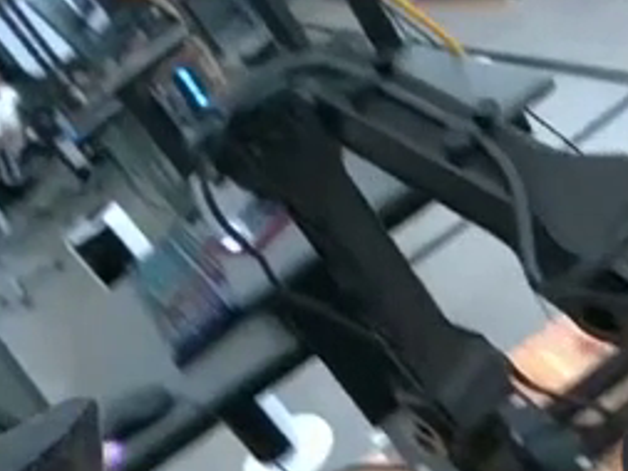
- What is the Euclidean distance between the spot at pixel x=170, y=415 and the spot at pixel x=112, y=231 (centimetres)?
= 108.3
- Depth comparison between the spot at pixel x=326, y=132 and the spot at pixel x=38, y=174: which is farther?
= spot at pixel x=38, y=174
- The spot at pixel x=338, y=425 is it farther from camera than the spot at pixel x=170, y=415? Reply YES or NO.
= YES.
- Is the spot at pixel x=112, y=231 at a shallower depth than the spot at pixel x=582, y=469? Reply YES or NO.
= NO.
- What distance separates the spot at pixel x=594, y=420 from the camera (centimetres)?
= 68.0
